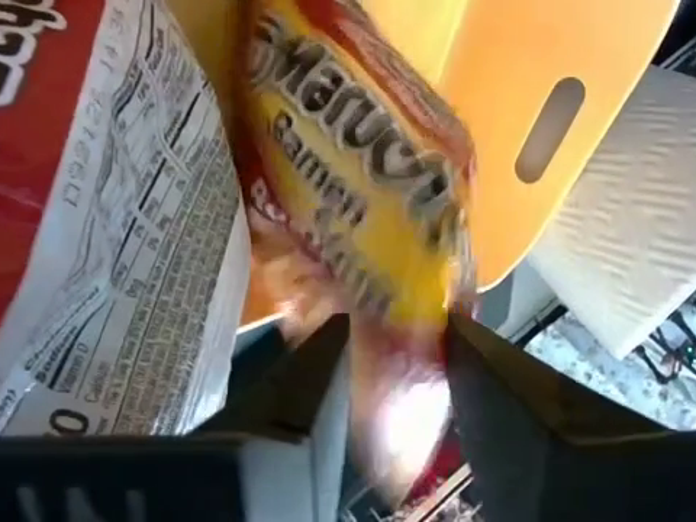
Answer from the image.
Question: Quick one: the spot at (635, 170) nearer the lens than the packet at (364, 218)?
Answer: no

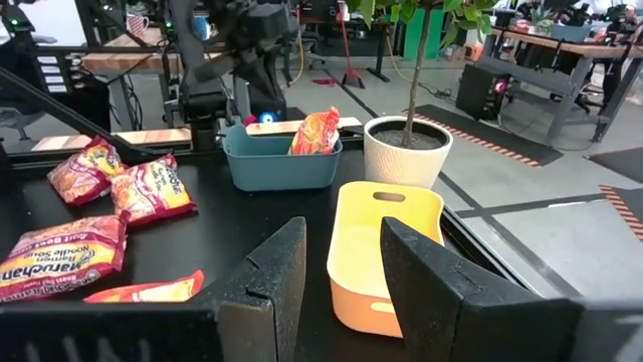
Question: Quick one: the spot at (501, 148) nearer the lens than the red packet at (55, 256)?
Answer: no

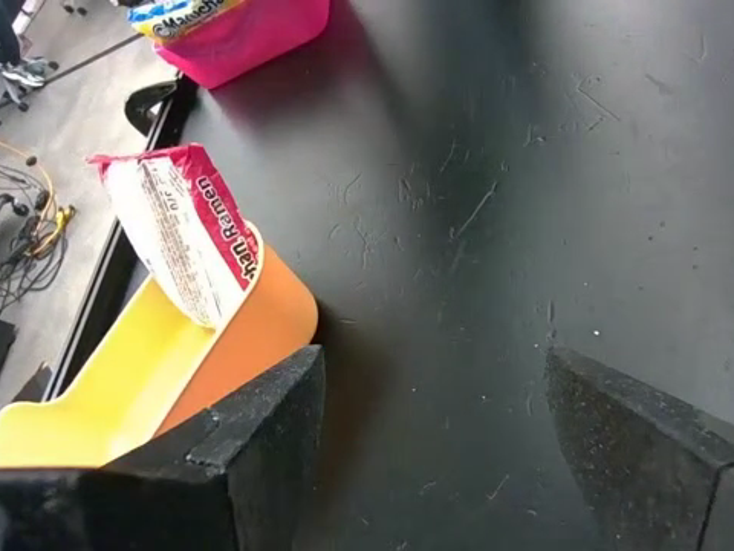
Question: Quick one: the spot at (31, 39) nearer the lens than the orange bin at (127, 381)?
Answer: no

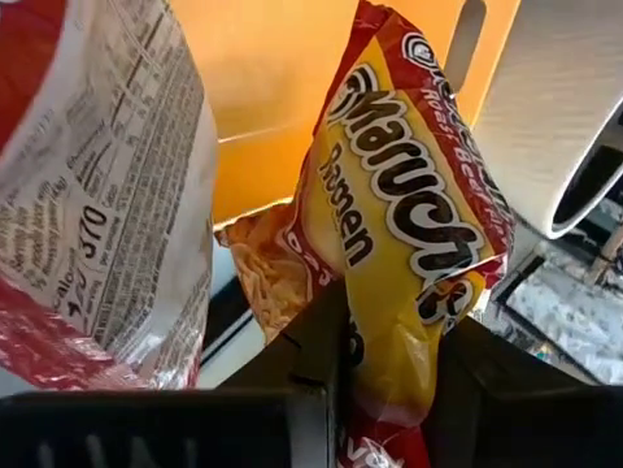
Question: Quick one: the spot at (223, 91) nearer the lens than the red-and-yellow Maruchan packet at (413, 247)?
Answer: no

